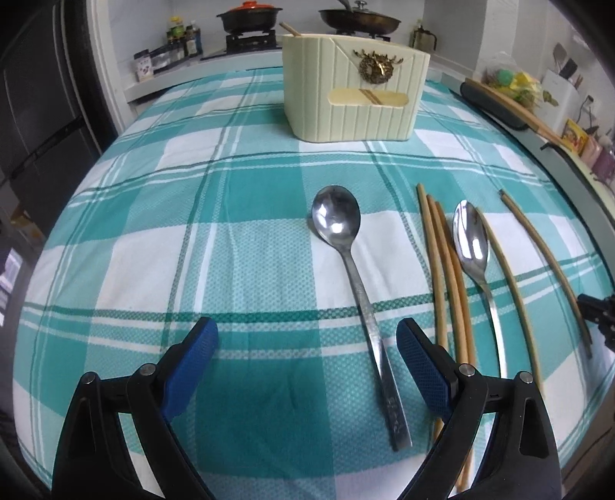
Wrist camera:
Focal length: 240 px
Q: how far away is the table seen at (x=127, y=239) from the camera in this shot
(A) 11.4 centimetres
(B) 16.8 centimetres
A: (B) 16.8 centimetres
Q: how far away is the cream holder seen at (x=354, y=89) from the camera in this shot
(A) 19.7 centimetres
(B) 41.4 centimetres
A: (A) 19.7 centimetres
Q: how far away is the spoon seen at (x=356, y=277) from the camera in this shot
(A) 34.3 centimetres
(B) 14.9 centimetres
(C) 52.0 centimetres
(D) 22.6 centimetres
A: (B) 14.9 centimetres
